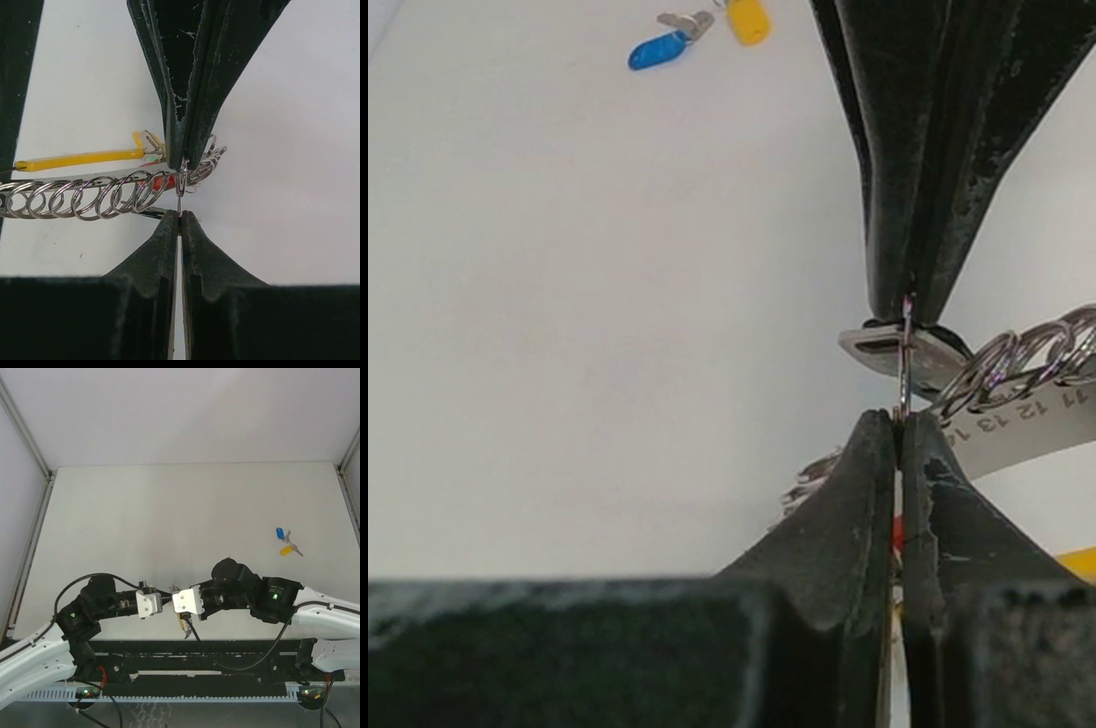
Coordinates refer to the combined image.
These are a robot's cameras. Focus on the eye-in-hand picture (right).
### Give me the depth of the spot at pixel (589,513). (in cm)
42.5

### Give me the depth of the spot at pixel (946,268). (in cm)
13.9

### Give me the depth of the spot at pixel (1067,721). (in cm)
2.9

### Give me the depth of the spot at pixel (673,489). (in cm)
40.4

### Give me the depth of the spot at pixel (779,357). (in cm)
40.5

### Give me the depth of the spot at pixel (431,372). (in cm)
54.3

